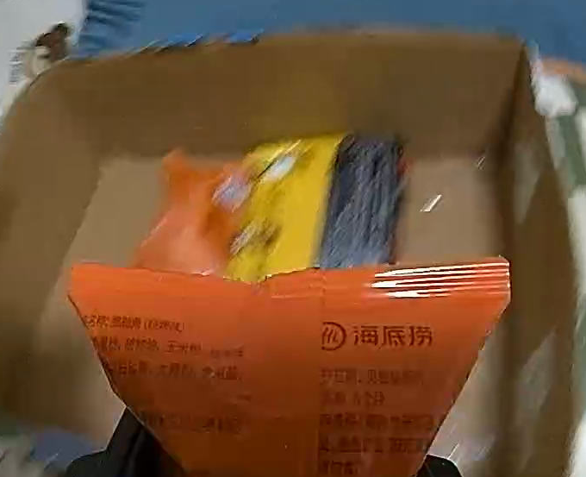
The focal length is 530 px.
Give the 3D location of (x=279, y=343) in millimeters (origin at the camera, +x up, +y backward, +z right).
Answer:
(-15, -77, -2)

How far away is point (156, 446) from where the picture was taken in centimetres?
9.0

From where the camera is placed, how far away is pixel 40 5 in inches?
44.07

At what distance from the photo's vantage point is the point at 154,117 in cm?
37.4

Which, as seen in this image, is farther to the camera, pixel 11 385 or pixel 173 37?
pixel 173 37

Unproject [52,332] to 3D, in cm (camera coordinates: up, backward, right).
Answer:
(-6.5, -34.3, -16.8)

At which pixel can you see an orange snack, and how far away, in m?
[196,222], 0.339 m

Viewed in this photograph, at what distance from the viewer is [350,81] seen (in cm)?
32.2

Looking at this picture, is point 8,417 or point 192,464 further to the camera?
point 8,417

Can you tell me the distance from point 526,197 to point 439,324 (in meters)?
0.238

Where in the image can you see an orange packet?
[290, 403]

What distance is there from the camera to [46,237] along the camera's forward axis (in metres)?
0.358

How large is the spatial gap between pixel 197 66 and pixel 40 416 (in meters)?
0.253

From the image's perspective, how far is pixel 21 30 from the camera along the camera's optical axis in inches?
43.17

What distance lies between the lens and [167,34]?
1.090m

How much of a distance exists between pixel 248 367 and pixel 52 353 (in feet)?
1.008

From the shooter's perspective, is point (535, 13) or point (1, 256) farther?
point (535, 13)

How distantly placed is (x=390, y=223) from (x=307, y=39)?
119mm

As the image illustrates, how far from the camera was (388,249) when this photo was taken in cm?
29.4
